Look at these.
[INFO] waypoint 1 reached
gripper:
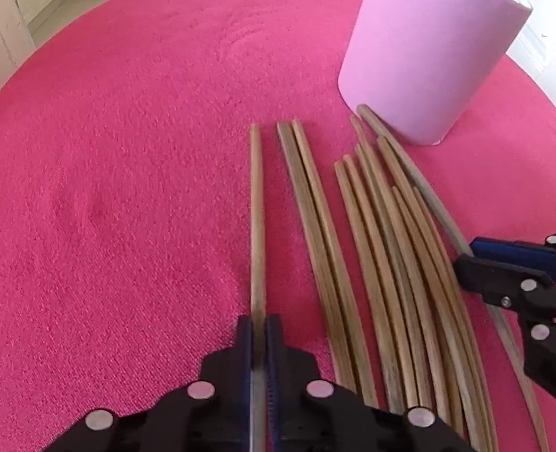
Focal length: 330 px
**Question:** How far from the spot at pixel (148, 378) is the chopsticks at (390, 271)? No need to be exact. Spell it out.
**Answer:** Ninety-seven millimetres

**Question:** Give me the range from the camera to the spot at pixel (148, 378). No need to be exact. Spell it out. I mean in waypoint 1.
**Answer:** Ninety millimetres

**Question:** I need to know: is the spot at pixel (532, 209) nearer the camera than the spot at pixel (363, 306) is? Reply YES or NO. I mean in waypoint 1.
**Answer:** NO

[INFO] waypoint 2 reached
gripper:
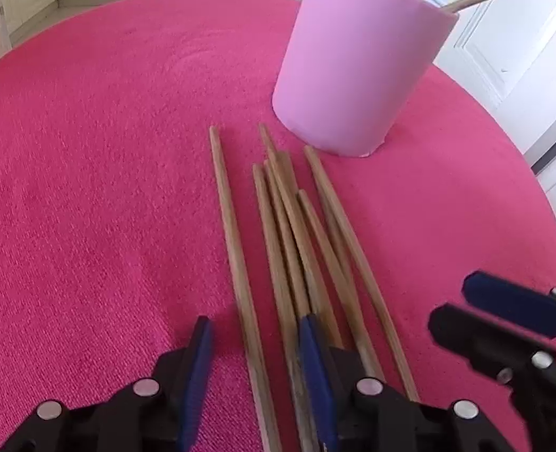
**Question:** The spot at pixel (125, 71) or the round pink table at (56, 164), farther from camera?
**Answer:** The spot at pixel (125, 71)

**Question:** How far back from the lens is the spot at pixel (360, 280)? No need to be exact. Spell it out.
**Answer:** One hundred forty-four millimetres

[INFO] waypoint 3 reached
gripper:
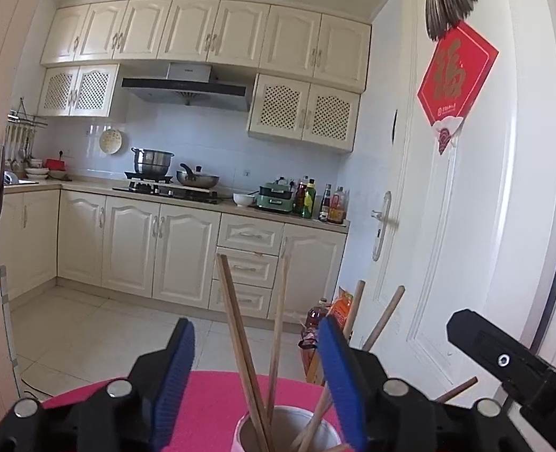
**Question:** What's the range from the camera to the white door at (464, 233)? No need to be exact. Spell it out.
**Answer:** Five hundred ninety-five millimetres

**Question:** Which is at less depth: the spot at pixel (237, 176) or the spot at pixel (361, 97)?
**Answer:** The spot at pixel (361, 97)

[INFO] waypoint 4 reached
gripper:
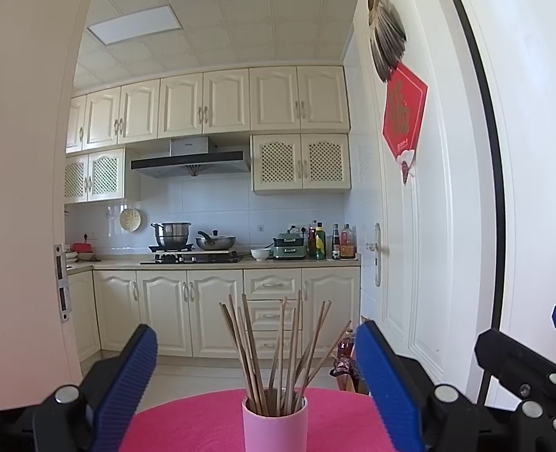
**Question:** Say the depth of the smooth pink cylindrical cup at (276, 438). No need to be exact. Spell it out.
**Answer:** Three hundred eight millimetres

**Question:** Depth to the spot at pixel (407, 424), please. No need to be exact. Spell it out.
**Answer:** Sixty-nine millimetres

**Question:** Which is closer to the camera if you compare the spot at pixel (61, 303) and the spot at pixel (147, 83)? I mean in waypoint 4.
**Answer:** The spot at pixel (61, 303)

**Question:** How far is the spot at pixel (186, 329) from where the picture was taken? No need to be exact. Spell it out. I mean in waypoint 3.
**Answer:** One hundred seven millimetres

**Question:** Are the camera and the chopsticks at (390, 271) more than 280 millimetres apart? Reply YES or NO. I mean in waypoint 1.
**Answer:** NO

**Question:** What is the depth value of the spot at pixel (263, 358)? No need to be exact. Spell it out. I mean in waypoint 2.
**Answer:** One hundred twelve millimetres

